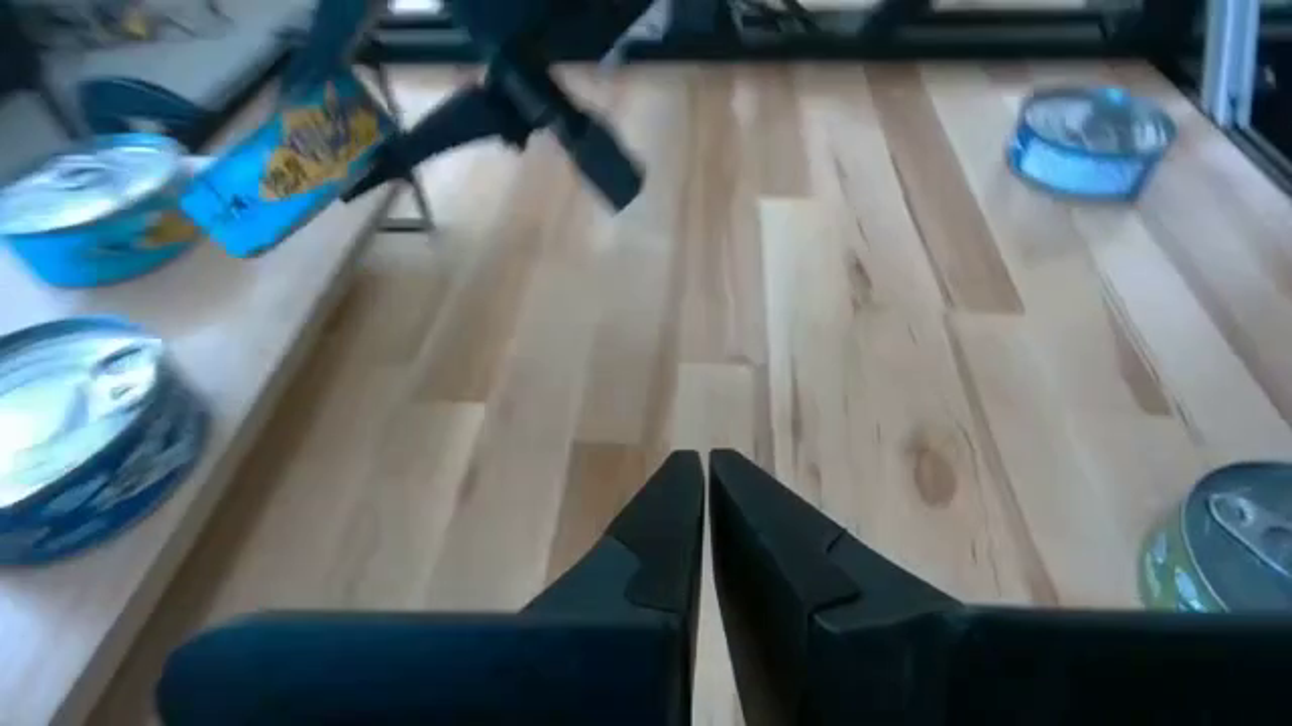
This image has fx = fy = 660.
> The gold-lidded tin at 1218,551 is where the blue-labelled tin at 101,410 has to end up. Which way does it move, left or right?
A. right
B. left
A
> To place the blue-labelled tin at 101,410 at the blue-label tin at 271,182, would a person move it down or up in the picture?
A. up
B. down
A
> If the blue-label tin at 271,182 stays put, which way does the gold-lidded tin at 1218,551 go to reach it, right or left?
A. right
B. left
B
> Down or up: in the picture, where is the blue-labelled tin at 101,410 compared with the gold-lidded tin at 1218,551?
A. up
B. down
A
